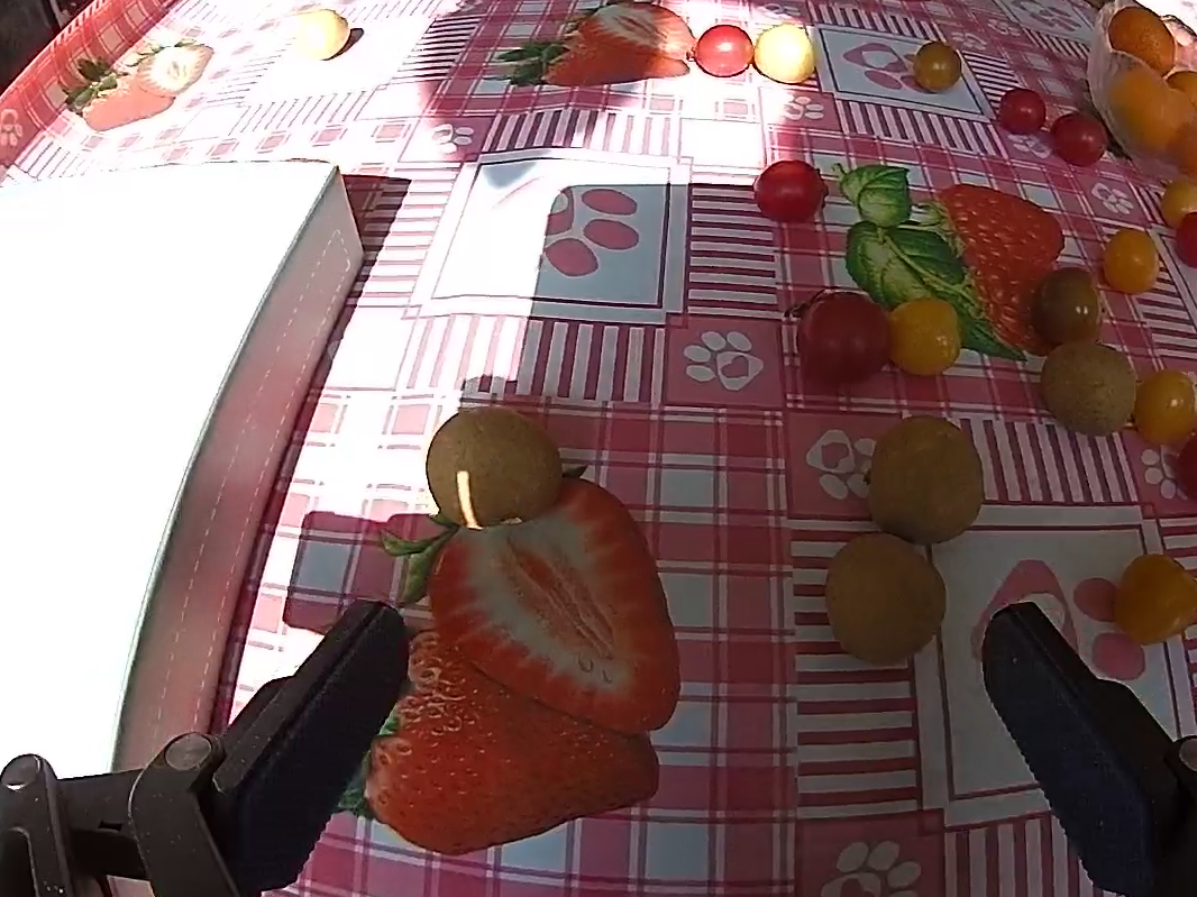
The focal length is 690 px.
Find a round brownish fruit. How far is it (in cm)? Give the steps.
Location: (494, 467)
Opposite edges: (482, 406), (503, 522)
Span in the image = sqrt((503 - 482)^2 + (522 - 406)^2) = 118 px
Real span: about 2.5 cm
Depth = focal length * real span / span in the image = 690 * 2.5 / 118 = 14.6 cm
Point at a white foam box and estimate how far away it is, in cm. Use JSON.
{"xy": [120, 395], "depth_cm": 11.6}
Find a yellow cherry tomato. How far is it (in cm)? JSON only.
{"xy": [1156, 598], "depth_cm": 12.3}
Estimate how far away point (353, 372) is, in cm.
16.4
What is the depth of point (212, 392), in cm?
11.7
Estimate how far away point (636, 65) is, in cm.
25.0
